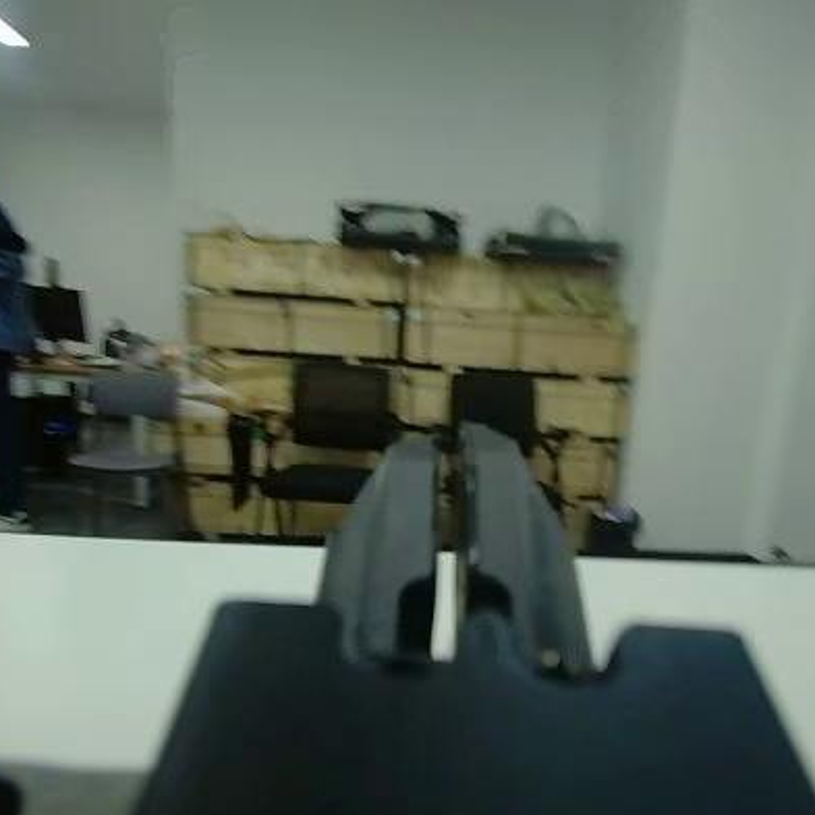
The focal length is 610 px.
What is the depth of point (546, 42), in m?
2.68
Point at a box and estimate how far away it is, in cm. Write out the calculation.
Pixel: (222, 322)
Edges: (190, 320), (289, 327)
Size in pixels = sqrt((289 - 190)^2 + (327 - 320)^2) = 99 px
True size ≈ 45.9 cm
Depth = focal length * true size / size in pixels = 610 * 45.9 / 99 = 282.8 cm
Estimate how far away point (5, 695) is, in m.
0.35
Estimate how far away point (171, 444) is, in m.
2.61
